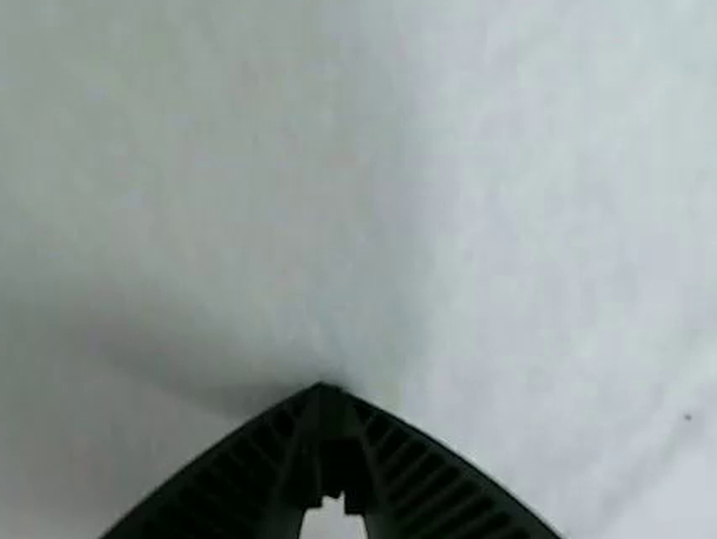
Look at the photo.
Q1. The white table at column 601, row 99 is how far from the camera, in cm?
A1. Approximately 12.6 centimeters.

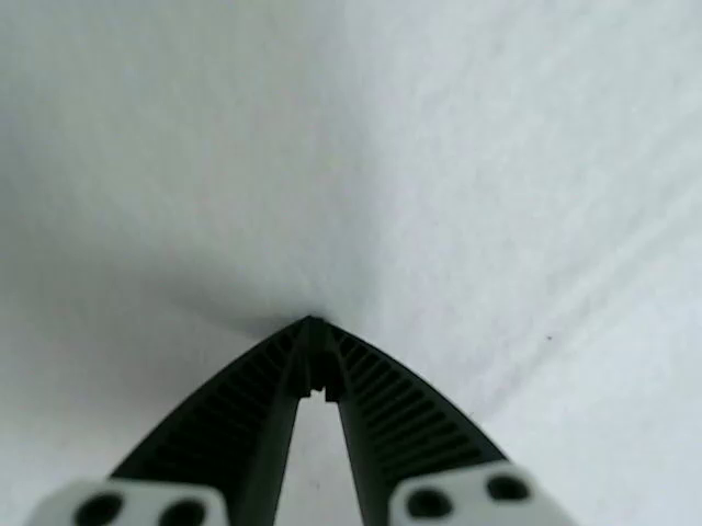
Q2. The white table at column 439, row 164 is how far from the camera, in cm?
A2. Approximately 12.8 centimeters.

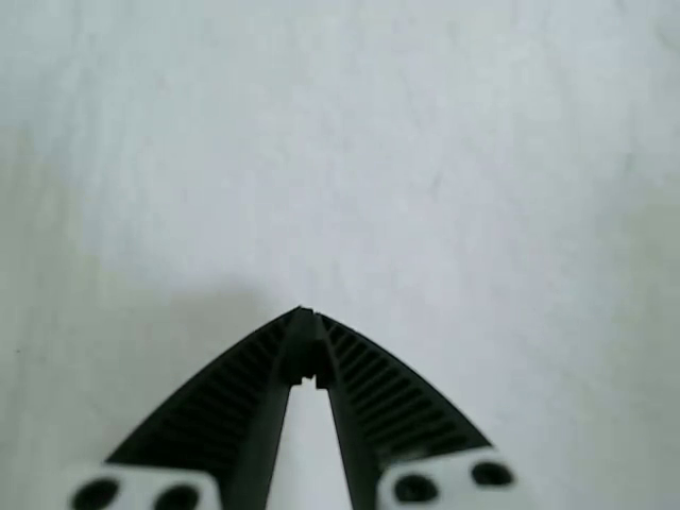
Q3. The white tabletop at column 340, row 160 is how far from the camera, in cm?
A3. Approximately 17.3 centimeters.

